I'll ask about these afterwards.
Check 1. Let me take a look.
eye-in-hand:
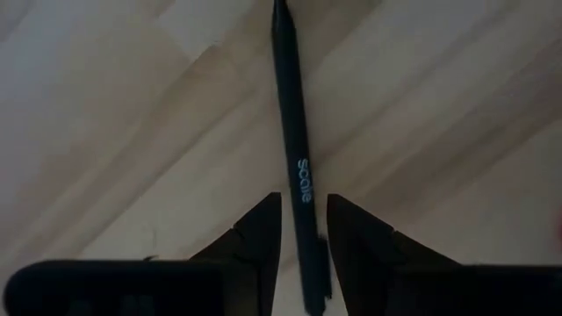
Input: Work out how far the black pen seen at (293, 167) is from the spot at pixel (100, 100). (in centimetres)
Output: 8.7 centimetres.
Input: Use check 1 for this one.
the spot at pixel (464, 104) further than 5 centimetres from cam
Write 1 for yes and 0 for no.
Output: 1
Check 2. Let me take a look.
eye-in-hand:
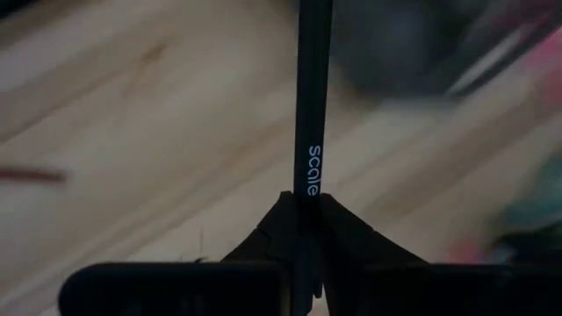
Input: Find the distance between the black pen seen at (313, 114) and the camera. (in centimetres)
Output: 8.8 centimetres.
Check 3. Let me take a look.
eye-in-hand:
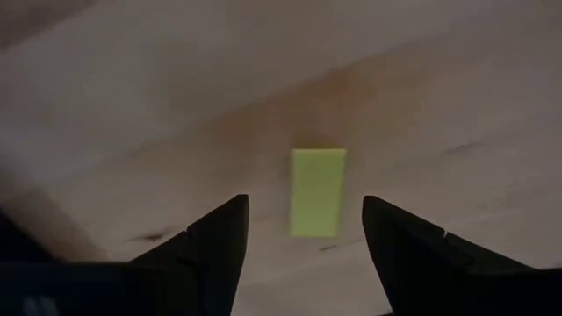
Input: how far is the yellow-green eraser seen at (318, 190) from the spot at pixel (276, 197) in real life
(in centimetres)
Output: 2.1 centimetres.
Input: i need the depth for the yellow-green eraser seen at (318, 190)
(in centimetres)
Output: 12.2 centimetres.
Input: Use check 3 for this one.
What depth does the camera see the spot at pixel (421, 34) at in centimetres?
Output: 9.7 centimetres.
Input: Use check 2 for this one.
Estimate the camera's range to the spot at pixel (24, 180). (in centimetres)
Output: 19.4 centimetres.
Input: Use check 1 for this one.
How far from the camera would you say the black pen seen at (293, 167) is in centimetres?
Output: 11.7 centimetres.
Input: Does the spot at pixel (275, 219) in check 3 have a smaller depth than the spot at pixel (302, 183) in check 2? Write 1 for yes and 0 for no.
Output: 0
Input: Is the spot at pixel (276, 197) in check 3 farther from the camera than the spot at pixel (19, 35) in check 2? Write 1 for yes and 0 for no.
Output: 0
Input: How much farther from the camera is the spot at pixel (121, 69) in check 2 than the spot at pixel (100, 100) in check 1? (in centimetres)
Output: 8.0 centimetres.
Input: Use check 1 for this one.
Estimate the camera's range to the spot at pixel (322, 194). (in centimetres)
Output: 12.6 centimetres.
